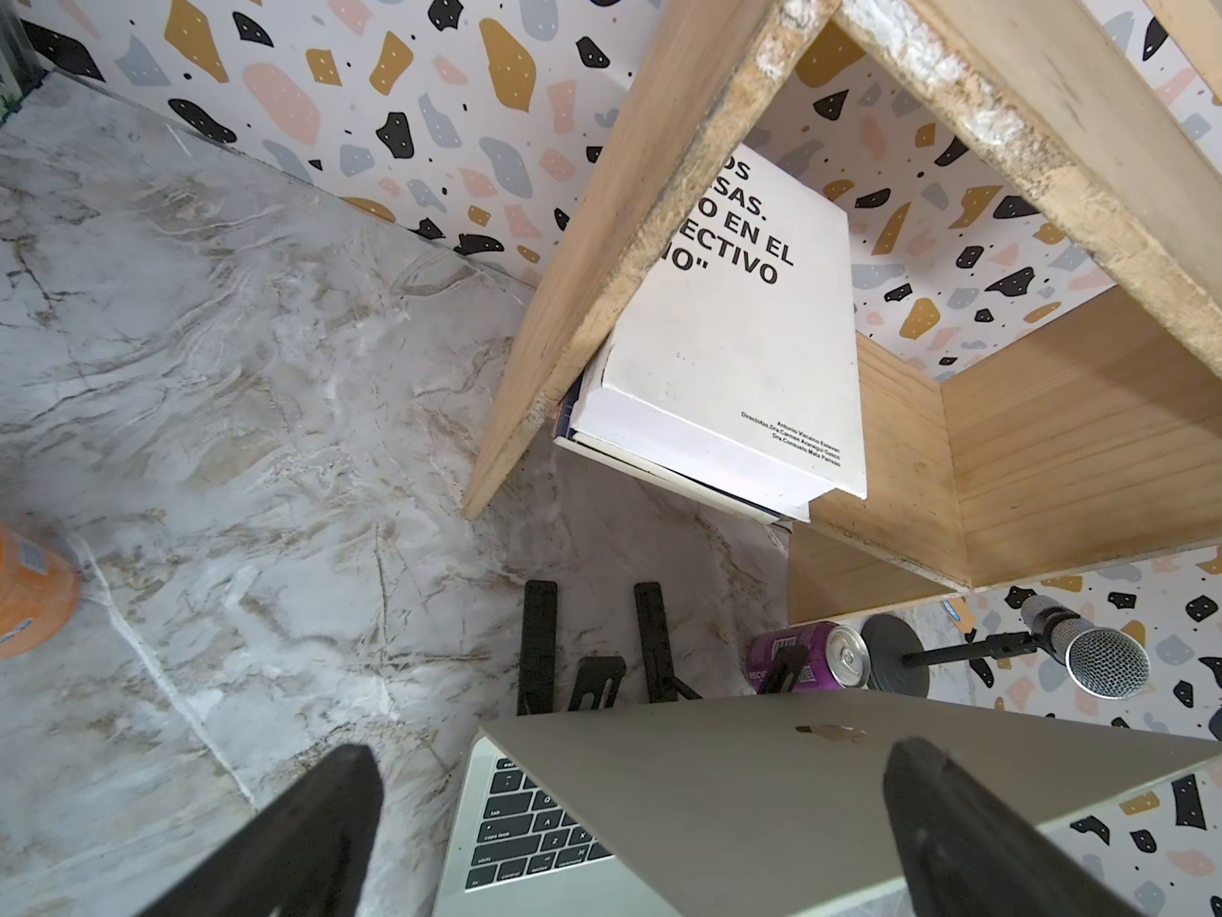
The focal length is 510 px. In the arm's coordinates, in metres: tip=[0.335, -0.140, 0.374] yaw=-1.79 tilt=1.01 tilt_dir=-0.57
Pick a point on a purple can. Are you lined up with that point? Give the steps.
Purple can: at (838, 666)
Where the gripper would land if lowered straight down: (402, 748)
Offset right in the picture ≈ 0.333 m
Offset up in the picture ≈ 0.060 m
Picture right, in the arm's axes = (cos(yaw), sin(yaw)) = (cos(-1.79), sin(-1.79)) = (-0.217, -0.976)
Picture up, in the arm's axes = (-sin(yaw), cos(yaw)) = (0.976, -0.217)
Move = offset right · picture right + offset up · picture up = 0.333 · (-0.217, -0.976) + 0.060 · (0.976, -0.217) = (-0.014, -0.338) m
New position = tip + move = (0.335, -0.140) + (-0.014, -0.338) = (0.321, -0.478) m
Distance to move = √((-0.014)² + (-0.338)²) = 0.338 m
Lined up (within 0.02 m)? 0.338 ≥ 0.02, so no
